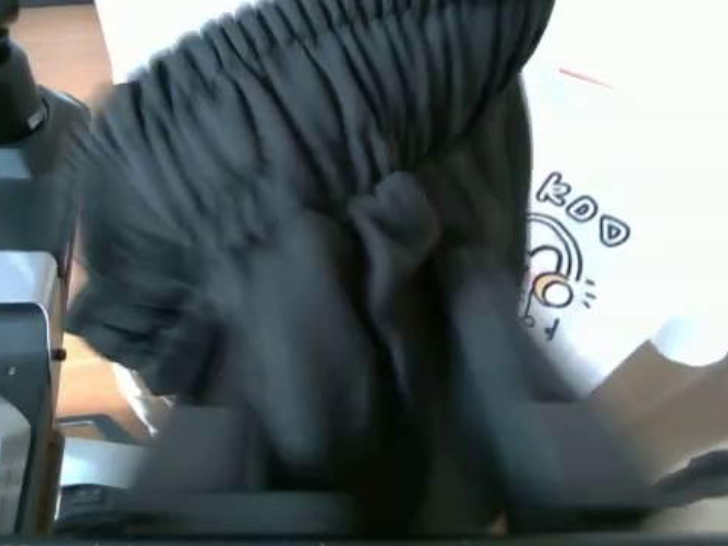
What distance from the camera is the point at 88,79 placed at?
1.86 metres

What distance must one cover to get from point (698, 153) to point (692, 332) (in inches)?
9.38

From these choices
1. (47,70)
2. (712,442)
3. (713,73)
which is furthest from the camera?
(47,70)

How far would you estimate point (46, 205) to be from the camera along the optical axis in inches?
16.03

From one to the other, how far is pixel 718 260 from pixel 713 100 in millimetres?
180

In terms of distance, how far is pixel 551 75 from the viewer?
0.47 metres

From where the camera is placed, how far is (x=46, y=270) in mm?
372

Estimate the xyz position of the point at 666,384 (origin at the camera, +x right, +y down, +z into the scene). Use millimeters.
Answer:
(490, 182, 836)

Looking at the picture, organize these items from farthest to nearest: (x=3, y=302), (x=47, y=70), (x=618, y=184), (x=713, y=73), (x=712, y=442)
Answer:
(x=47, y=70), (x=712, y=442), (x=618, y=184), (x=713, y=73), (x=3, y=302)

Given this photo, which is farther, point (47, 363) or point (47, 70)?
point (47, 70)

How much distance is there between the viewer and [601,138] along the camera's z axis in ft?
1.63

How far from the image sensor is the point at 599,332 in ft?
2.12

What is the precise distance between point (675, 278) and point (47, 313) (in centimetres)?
62.7

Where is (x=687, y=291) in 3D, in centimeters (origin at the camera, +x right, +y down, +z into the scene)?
(36.3, 2.1, 58.0)

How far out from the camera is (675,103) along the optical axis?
44.8 centimetres

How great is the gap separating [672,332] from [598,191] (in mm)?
221

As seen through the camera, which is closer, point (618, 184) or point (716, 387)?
point (618, 184)

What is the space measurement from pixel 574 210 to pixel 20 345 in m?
0.56

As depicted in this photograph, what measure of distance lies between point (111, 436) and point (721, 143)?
1015 mm

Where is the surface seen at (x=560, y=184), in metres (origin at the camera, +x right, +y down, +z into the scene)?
(0.214, -0.098, 0.556)

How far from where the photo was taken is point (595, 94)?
0.47 m

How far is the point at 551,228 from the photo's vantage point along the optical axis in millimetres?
603

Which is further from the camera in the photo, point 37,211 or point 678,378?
point 678,378
